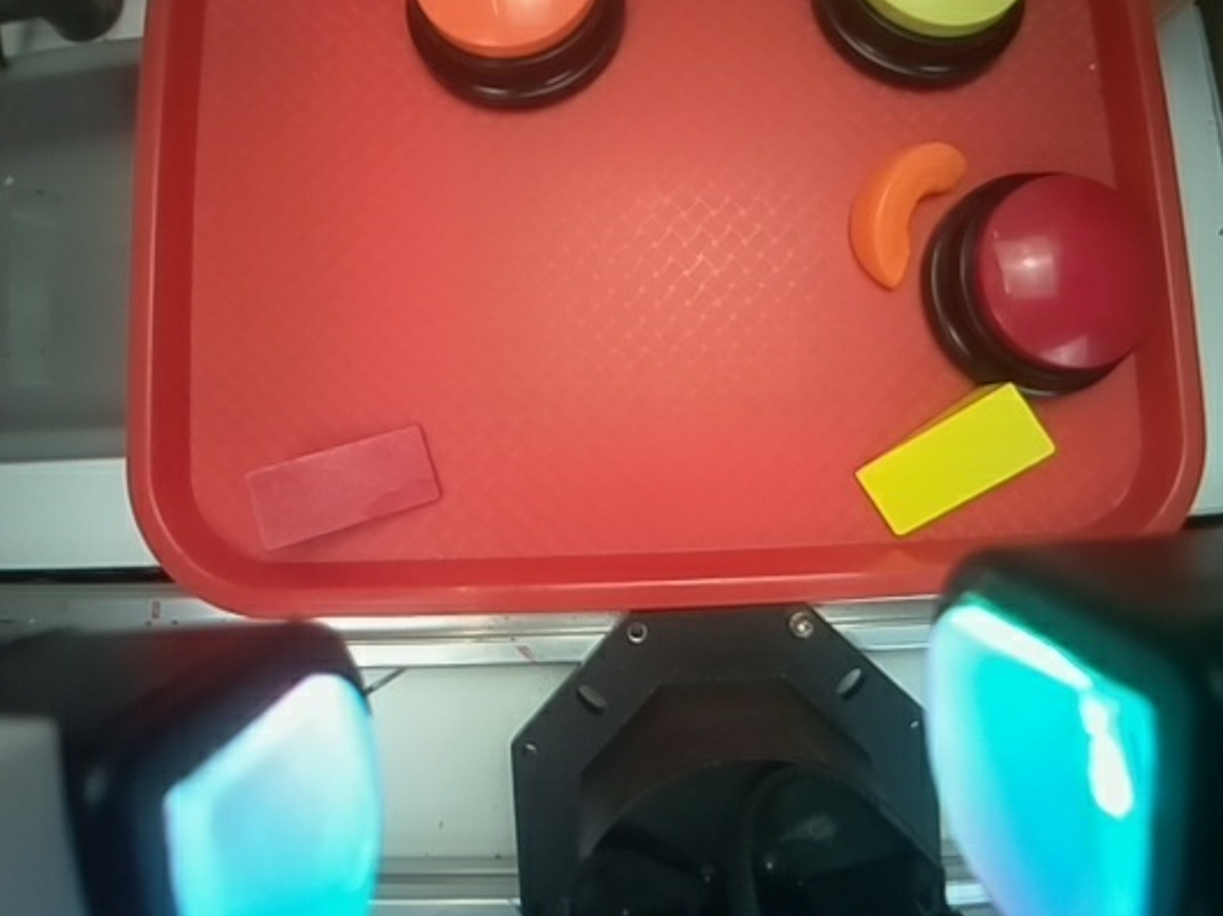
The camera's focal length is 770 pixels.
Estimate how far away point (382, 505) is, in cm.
28.7
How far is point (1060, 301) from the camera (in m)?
0.27
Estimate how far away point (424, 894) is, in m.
0.29
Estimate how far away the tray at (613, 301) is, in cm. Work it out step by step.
Actual size ≈ 42.0 cm
Edges: (135, 247), (1177, 209)
Size in the image = √((1177 − 135)² + (247 − 209)²) = 1043 px
Depth = focal length × actual size ÷ size in the image = 770 × 42.0 ÷ 1043 = 31.0 cm
